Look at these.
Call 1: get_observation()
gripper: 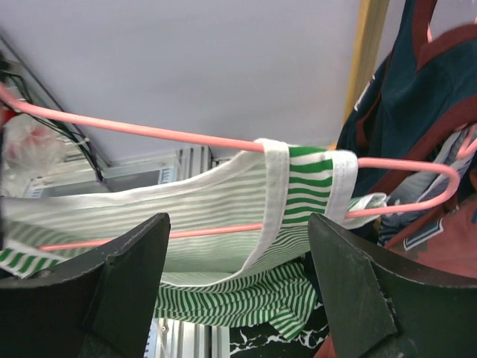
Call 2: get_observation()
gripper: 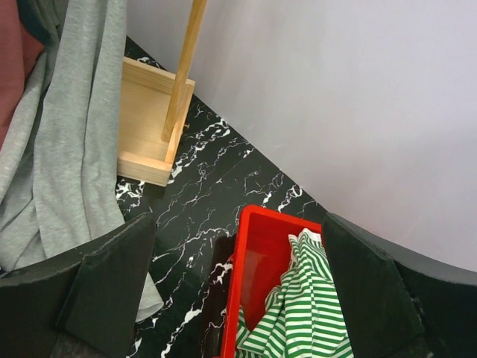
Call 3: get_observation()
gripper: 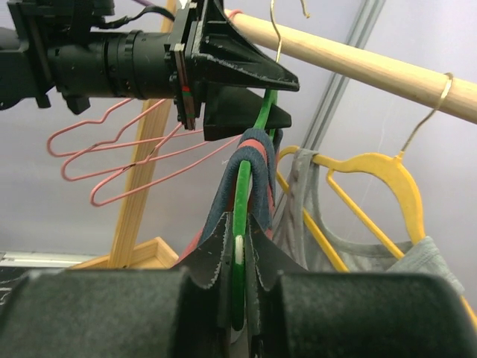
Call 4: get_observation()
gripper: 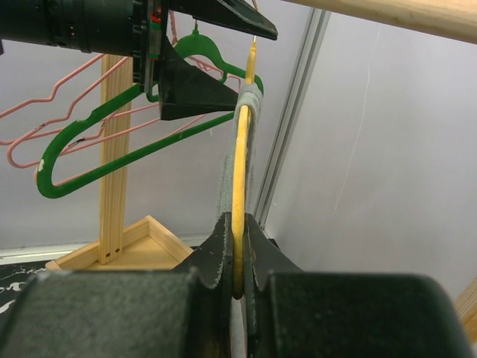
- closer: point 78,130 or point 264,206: Point 78,130.
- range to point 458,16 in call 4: 19 cm.
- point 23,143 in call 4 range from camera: 55 cm.
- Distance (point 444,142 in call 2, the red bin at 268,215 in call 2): 28 cm.
